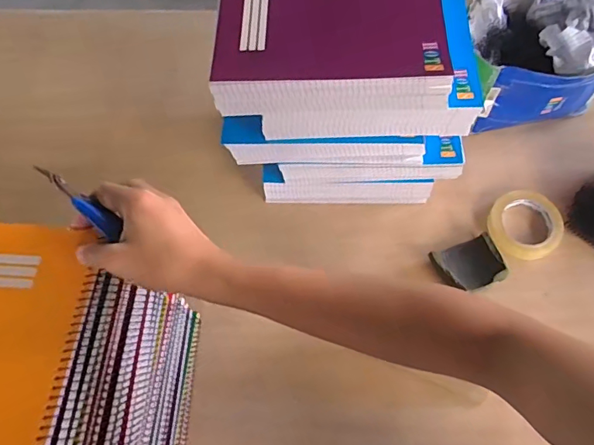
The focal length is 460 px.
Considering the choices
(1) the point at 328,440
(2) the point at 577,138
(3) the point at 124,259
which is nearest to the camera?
(3) the point at 124,259

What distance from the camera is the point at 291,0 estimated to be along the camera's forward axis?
1.777 feet

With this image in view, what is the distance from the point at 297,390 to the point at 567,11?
2.294ft

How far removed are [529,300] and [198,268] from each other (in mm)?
504

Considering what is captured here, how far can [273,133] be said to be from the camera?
1.860 feet

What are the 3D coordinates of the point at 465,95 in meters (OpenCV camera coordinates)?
(0.193, -0.144, 0.512)

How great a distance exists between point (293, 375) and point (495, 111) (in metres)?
0.505

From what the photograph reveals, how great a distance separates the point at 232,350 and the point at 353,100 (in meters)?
0.348

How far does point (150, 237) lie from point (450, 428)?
17.49 inches

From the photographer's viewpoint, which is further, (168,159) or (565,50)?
(168,159)

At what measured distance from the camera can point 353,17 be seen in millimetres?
530

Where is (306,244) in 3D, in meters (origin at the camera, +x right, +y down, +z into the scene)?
(0.020, 0.037, 0.782)

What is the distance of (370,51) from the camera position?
19.70 inches

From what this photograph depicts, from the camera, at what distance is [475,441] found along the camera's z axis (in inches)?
21.49

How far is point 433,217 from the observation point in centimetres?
71.9

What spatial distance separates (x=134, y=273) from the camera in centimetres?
33.4

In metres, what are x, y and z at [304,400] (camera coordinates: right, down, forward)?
(0.012, 0.229, 0.592)

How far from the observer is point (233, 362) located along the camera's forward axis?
608 mm

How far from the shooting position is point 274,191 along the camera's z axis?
2.299ft

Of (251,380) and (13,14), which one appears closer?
(251,380)

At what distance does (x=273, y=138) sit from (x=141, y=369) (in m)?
0.294

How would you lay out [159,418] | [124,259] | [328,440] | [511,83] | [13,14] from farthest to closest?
[13,14], [511,83], [328,440], [159,418], [124,259]

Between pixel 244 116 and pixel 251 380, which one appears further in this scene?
pixel 251 380
